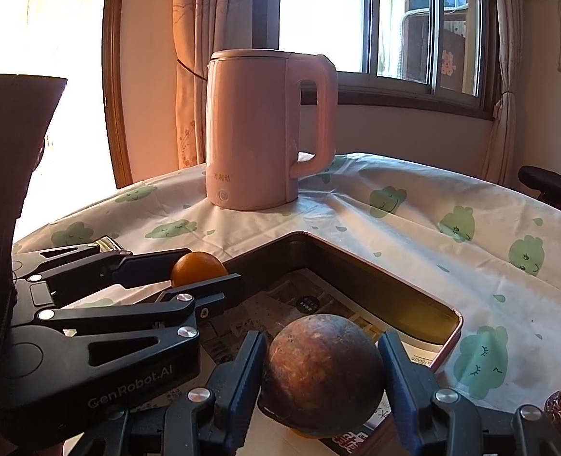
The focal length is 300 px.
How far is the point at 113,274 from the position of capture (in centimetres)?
14.5

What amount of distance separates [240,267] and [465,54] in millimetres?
2249

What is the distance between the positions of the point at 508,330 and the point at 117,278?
0.901ft

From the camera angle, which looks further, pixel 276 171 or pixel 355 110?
pixel 355 110

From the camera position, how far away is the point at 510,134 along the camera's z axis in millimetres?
1620

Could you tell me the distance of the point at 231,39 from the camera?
85.8 cm

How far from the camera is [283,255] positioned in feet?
0.79

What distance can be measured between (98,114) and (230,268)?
39.14 inches

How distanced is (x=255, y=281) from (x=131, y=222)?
0.24m

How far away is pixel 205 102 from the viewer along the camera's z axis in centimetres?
89.7

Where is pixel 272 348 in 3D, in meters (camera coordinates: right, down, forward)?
(-0.004, 0.043, 0.102)

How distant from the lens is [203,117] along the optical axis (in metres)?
0.91

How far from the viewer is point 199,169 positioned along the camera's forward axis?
19.80 inches

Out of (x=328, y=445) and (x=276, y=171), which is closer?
(x=328, y=445)

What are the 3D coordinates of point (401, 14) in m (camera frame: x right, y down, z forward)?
(0.611, -1.224, 1.236)

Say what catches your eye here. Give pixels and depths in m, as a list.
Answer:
- round brown-red fruit (323, 373): 0.084 m

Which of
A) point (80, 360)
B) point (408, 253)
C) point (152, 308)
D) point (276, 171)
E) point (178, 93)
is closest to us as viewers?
point (80, 360)

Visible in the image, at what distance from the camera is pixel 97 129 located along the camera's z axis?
2.858ft
